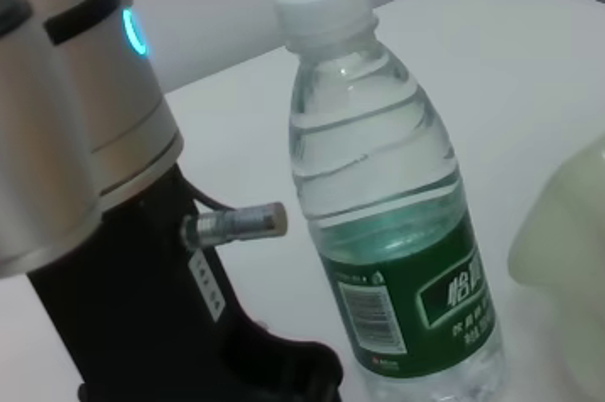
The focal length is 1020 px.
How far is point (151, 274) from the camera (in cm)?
27.1
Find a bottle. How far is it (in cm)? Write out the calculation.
Location: (379, 208)
Edge pixels: (307, 220), (461, 174)
Size in the image = √((461 - 307)² + (220 - 174)²) = 161 px
True size ≈ 5.8 cm
Depth = focal length · true size / size in the image = 1020 · 5.8 / 161 = 36.7 cm
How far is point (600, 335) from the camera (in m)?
0.368
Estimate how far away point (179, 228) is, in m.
0.273
